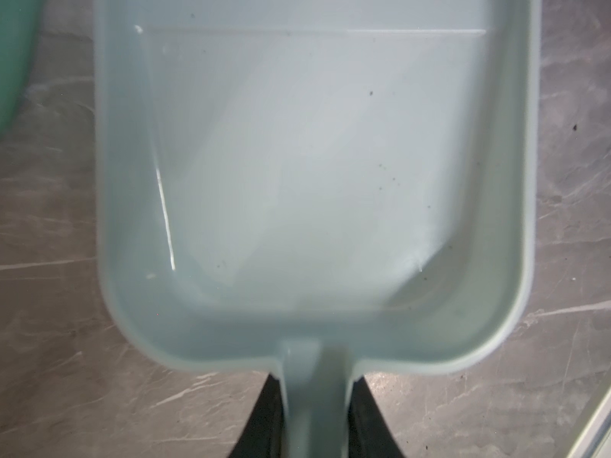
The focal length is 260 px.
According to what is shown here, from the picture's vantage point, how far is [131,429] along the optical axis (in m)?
0.205

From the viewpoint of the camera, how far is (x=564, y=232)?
8.35 inches

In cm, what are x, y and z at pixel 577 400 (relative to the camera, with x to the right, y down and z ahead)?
(22.8, 13.4, 20.8)

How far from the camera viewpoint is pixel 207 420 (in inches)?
8.06

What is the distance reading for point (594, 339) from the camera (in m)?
0.209

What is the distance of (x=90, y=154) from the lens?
212mm

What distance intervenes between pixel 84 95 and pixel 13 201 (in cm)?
9.6

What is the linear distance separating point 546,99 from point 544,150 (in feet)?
0.140

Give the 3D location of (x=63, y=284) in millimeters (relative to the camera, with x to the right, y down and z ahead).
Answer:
(-188, 41, 209)

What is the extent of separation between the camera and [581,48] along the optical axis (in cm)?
21.7

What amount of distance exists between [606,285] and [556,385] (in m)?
0.091

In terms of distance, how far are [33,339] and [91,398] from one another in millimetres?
62

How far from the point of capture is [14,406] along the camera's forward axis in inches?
8.08

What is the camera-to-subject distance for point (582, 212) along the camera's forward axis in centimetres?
21.3

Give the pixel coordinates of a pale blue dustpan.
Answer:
[315, 158]
